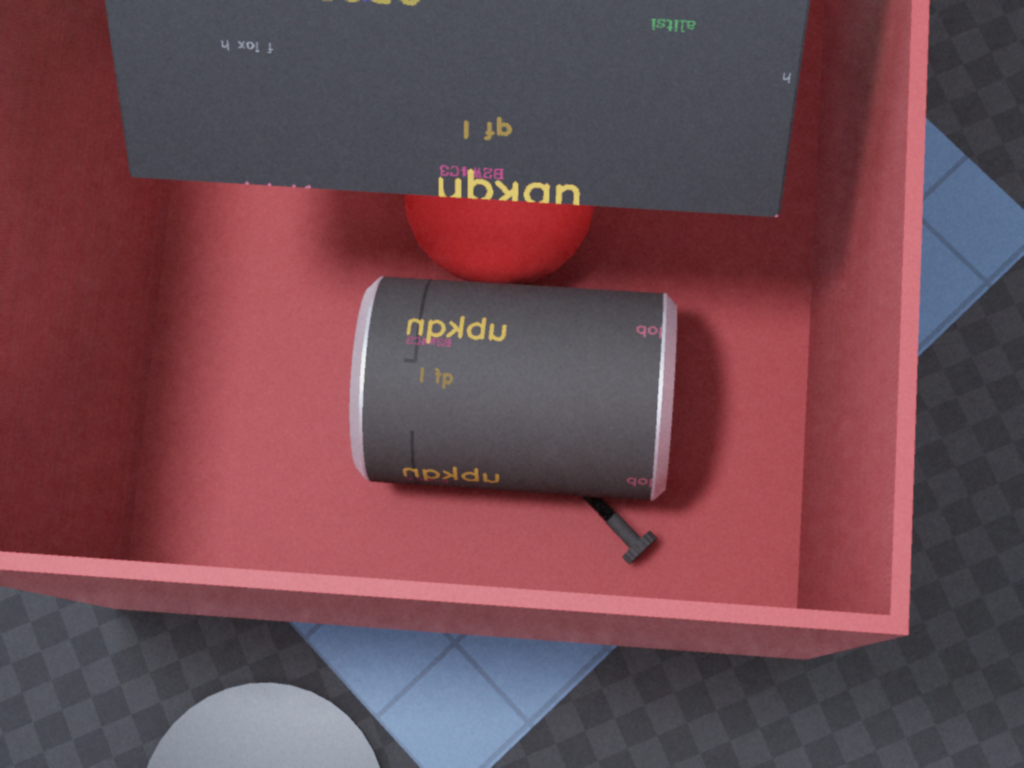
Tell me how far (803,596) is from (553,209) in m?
0.164

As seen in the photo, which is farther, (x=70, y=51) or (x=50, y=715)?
(x=50, y=715)

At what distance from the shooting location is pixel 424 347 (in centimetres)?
58.8

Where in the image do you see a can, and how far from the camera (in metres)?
(513, 387), 0.584 metres

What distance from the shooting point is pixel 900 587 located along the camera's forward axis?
0.424 m

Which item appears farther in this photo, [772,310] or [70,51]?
[772,310]

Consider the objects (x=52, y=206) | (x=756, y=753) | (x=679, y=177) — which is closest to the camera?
(x=679, y=177)

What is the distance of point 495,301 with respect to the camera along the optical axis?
1.966 feet

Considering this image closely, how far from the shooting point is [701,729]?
2.083 ft

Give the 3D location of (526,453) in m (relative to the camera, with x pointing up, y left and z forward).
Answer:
(-0.024, -0.005, 0.591)

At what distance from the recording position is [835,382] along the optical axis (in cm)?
56.4

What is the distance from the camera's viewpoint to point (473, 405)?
58.6 centimetres

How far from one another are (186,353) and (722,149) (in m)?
0.271

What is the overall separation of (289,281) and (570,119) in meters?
0.225

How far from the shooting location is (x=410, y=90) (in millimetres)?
472

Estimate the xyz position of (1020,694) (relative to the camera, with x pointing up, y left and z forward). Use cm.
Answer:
(-11.3, -18.5, 63.1)

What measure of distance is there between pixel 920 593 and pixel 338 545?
21.7 cm

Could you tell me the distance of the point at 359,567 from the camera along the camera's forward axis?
65.0 cm
